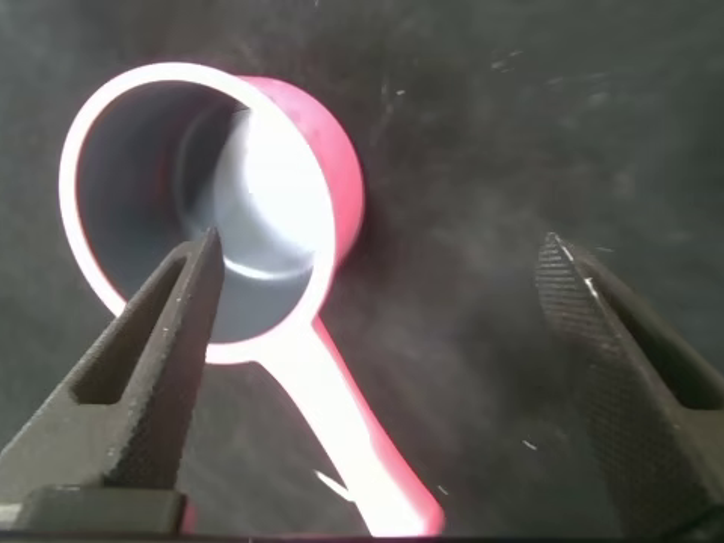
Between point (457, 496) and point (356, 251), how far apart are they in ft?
0.391

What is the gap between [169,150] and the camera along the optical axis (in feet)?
0.622

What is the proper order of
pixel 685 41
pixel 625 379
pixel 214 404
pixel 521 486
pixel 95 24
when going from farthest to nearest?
pixel 214 404, pixel 521 486, pixel 95 24, pixel 685 41, pixel 625 379

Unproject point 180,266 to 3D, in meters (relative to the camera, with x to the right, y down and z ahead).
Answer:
(-0.043, -0.001, 0.113)

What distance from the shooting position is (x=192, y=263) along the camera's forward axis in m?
0.112

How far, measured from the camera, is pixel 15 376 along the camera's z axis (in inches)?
10.47

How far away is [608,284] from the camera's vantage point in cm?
11.0

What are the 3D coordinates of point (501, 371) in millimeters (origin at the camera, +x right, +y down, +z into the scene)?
(53, 39, 190)

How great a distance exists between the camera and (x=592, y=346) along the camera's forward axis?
106 mm

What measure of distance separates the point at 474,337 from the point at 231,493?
0.158 m

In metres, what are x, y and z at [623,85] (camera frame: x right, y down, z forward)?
(0.077, -0.055, 0.147)

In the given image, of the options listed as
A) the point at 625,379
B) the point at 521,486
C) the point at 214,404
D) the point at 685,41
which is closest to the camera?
the point at 625,379

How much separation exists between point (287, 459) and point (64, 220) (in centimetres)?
15.4

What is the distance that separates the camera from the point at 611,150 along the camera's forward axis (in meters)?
0.154

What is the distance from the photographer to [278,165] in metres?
0.184

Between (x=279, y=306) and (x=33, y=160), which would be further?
(x=33, y=160)

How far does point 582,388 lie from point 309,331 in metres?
0.074

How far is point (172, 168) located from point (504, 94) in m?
0.128

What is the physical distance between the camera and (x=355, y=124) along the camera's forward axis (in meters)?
0.172

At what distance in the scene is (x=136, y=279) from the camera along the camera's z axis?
0.540 feet

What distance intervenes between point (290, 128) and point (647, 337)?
0.306 ft

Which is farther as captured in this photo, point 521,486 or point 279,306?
point 521,486

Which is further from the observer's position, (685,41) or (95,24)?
(95,24)
